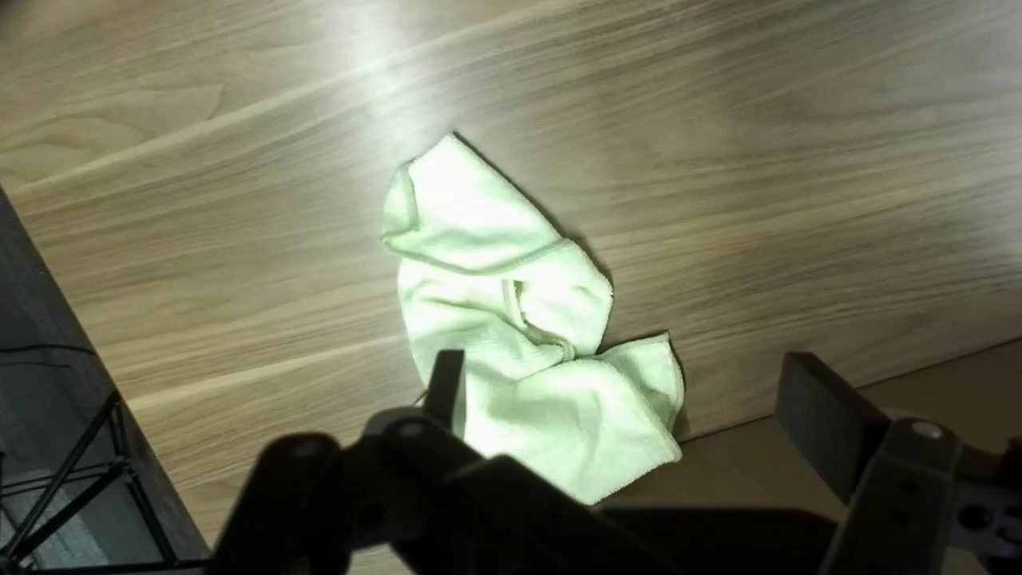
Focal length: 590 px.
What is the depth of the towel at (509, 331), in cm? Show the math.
True span ≈ 24.7 cm
Opposite edges: (385, 205), (648, 471)
Apparent span = √((648 − 385)² + (471 − 205)²) = 374 px
Depth = focal length × true span ÷ apparent span = 590 × 24.7 ÷ 374 = 39.0 cm
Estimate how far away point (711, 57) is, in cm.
34.7
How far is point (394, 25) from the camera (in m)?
0.353
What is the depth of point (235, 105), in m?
0.376
